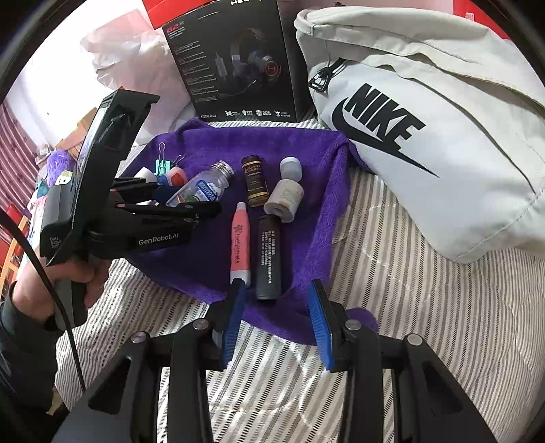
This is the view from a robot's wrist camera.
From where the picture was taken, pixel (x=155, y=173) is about 0.30 m away.
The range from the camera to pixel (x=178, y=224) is 0.14 m.
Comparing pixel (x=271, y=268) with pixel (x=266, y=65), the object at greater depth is pixel (x=266, y=65).
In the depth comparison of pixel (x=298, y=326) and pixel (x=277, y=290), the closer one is pixel (x=298, y=326).
